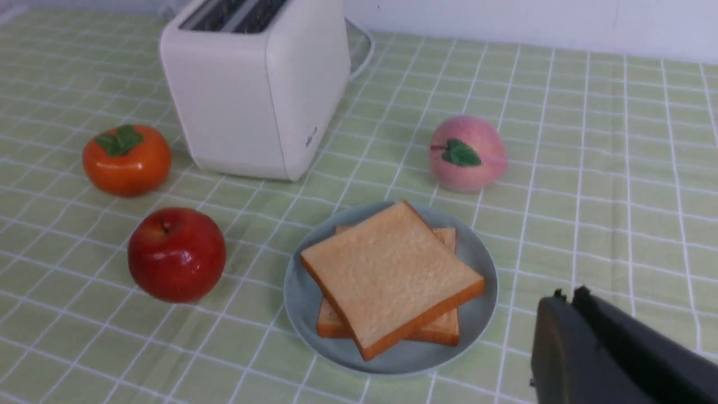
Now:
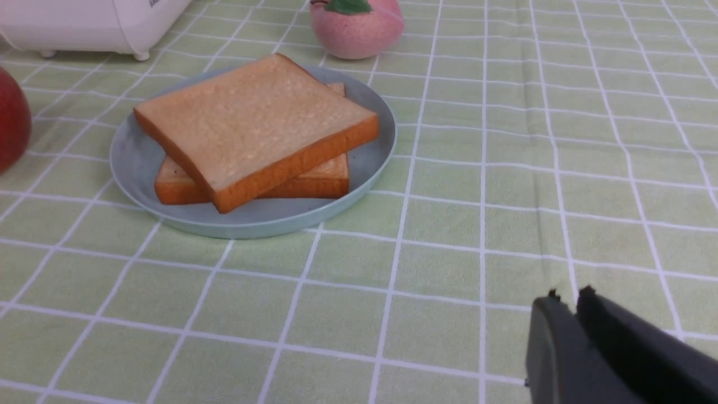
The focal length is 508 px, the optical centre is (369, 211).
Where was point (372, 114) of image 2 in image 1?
[479, 278]
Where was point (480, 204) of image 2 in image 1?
hidden
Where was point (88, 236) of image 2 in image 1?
[269, 360]
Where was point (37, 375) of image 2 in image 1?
out of view
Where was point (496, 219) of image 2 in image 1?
hidden
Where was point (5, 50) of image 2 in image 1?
[190, 164]
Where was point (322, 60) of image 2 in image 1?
[435, 189]
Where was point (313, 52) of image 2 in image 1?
[428, 178]
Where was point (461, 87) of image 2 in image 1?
[555, 228]
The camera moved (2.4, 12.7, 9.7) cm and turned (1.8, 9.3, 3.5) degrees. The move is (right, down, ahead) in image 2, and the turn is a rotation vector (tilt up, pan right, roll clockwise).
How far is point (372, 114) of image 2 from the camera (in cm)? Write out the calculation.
Same point in image 1: (479, 278)
Lens distortion: small
Without the rotation = (479, 278) rotated by (-1.8, -9.3, -3.5) degrees = (399, 288)
Parallax in y = 288 − 114 = 174 px
Pixels from centre = 288 − 211 = 77 px
Depth = (focal length × move down − pixels from centre × move ahead) / parallax = (508 × 12.7 − 77 × 9.7) / 174 = (6451.6 − 746.9) / 174 = 5704.7 / 174 = 32.8 cm
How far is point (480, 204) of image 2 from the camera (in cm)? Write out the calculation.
Same point in image 1: hidden, so can't triangulate
Depth by eye ≈ 31.5 cm
